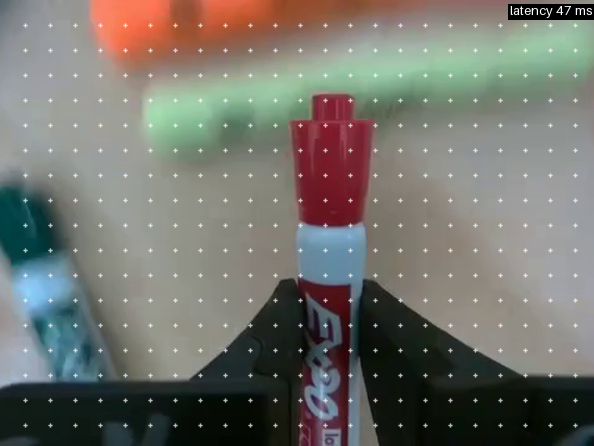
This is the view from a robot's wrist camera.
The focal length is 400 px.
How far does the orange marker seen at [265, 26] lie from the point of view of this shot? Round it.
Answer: around 11 centimeters
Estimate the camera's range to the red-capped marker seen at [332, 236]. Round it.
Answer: around 9 centimeters
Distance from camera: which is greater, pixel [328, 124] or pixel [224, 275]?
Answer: pixel [224, 275]
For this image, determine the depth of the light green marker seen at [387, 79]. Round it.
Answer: around 11 centimeters
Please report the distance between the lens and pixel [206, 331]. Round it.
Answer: around 14 centimeters
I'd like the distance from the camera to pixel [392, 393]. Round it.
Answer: around 7 centimeters
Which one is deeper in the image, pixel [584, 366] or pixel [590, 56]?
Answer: pixel [584, 366]
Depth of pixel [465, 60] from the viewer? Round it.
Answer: around 11 centimeters
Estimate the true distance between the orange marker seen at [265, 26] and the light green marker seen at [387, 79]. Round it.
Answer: around 4 centimeters
